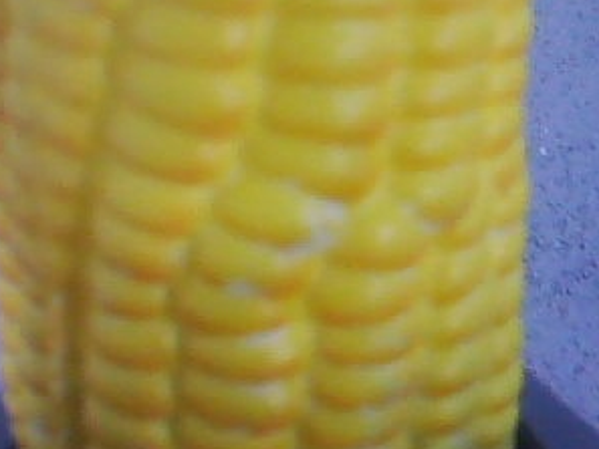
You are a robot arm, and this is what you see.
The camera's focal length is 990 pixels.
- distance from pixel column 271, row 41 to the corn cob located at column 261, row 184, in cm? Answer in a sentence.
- Measured in 3D, the distance from pixel column 271, row 41 to the corn cob located at column 261, row 184 is 1.1 centimeters.
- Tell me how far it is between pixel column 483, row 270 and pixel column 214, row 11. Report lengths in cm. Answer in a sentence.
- Measured in 3D, the distance from pixel column 483, row 270 to pixel column 214, row 11 is 3.3 centimeters.
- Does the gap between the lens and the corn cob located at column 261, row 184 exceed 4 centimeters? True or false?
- True.
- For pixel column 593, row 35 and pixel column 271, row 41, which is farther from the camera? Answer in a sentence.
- Of pixel column 593, row 35 and pixel column 271, row 41, the more remote from the camera is pixel column 593, row 35.
